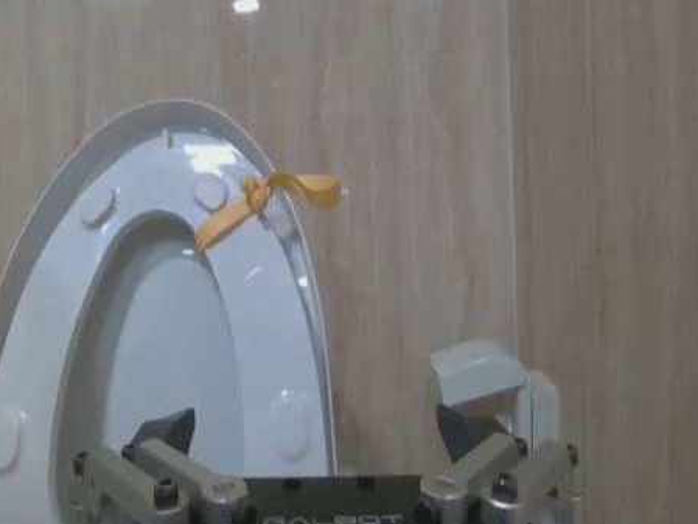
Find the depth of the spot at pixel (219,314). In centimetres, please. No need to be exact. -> About 55 centimeters from the camera.
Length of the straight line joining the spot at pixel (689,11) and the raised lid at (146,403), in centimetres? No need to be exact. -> Around 58 centimeters.
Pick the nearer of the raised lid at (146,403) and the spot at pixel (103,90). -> Closer: the raised lid at (146,403)
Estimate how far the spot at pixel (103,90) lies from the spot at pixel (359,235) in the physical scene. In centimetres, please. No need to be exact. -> It's about 47 centimeters.
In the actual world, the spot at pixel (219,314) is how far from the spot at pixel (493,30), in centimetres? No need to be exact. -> It comes to 56 centimeters.
